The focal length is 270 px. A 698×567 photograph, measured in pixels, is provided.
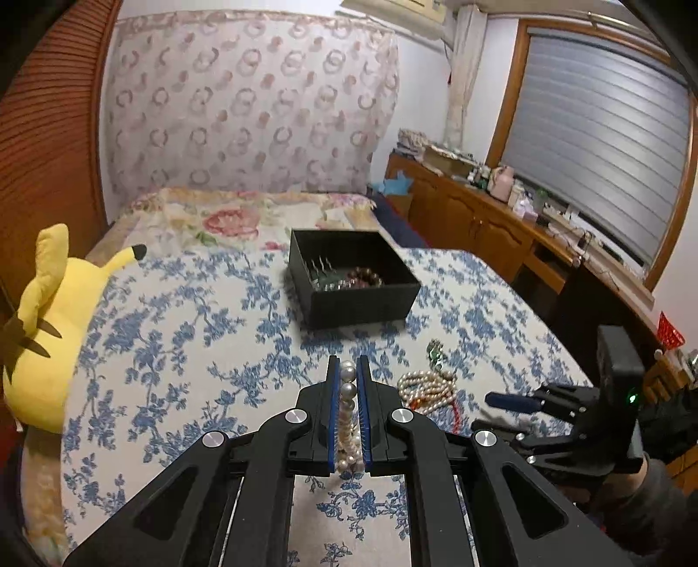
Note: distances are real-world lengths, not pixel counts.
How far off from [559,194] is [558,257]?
68.2 cm

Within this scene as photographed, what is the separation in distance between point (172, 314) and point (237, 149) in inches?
75.63

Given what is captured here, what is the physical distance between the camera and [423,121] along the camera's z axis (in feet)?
6.636

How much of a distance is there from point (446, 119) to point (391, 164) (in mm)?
665

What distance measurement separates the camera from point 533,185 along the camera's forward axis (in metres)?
1.452

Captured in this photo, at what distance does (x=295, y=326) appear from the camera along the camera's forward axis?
0.947ft

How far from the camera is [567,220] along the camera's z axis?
1248 mm

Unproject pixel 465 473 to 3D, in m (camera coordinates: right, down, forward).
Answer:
(0.034, 0.052, 0.061)

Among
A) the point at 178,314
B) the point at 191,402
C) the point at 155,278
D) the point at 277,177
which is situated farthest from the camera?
the point at 277,177

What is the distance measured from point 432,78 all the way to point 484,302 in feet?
7.991

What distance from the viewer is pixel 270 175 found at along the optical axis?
1.925m

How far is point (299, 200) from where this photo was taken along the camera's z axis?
133.0 cm

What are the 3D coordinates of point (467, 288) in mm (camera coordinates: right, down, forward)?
(201, -13, 427)

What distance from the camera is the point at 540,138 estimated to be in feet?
4.230

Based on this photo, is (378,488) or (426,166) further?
(426,166)

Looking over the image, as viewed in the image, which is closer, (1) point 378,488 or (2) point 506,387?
(1) point 378,488

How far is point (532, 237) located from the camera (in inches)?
44.99
